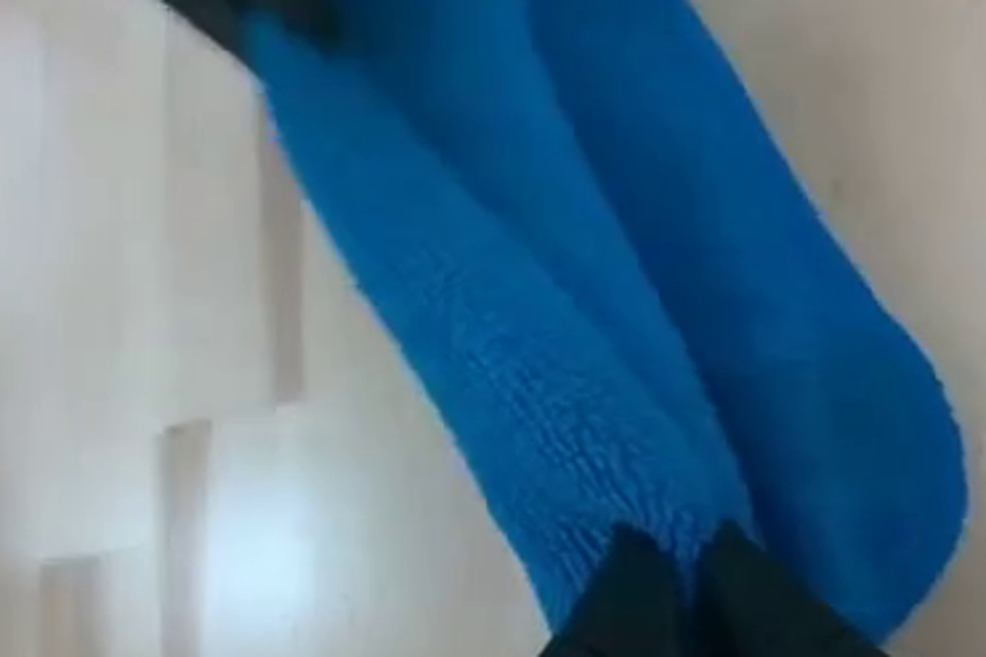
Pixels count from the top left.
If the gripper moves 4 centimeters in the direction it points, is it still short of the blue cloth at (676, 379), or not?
No
